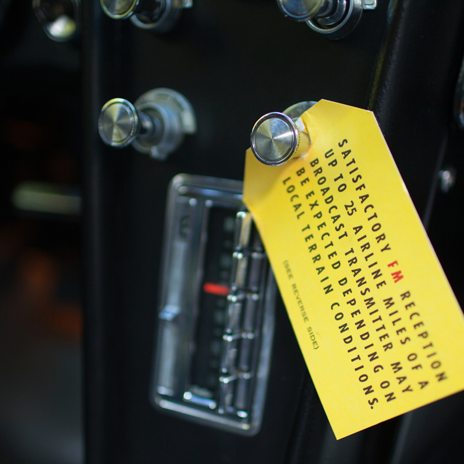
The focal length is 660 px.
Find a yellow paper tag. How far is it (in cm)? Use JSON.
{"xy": [360, 274], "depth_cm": 24.9}
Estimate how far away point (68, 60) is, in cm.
34.9
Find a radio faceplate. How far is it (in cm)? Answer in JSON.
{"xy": [213, 308], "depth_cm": 30.4}
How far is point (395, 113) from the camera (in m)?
0.251
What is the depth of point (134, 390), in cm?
32.6
